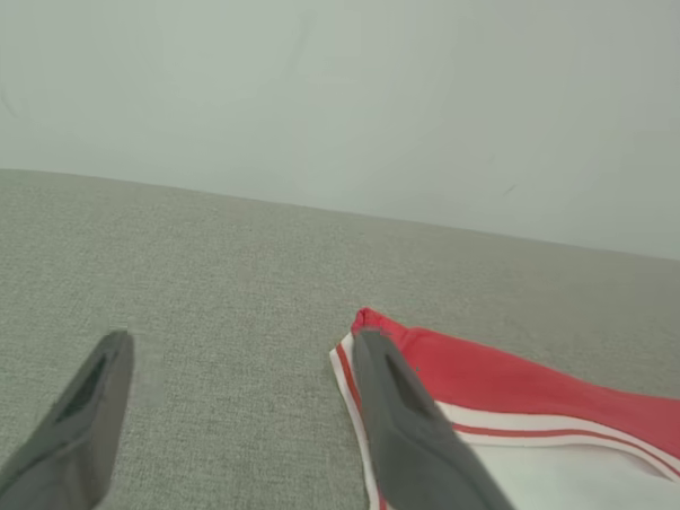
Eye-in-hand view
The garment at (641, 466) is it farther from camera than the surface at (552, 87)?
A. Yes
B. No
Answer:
B. No
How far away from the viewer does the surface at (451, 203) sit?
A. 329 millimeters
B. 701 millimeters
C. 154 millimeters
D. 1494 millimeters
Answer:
B. 701 millimeters
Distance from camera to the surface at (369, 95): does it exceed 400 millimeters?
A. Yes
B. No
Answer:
A. Yes
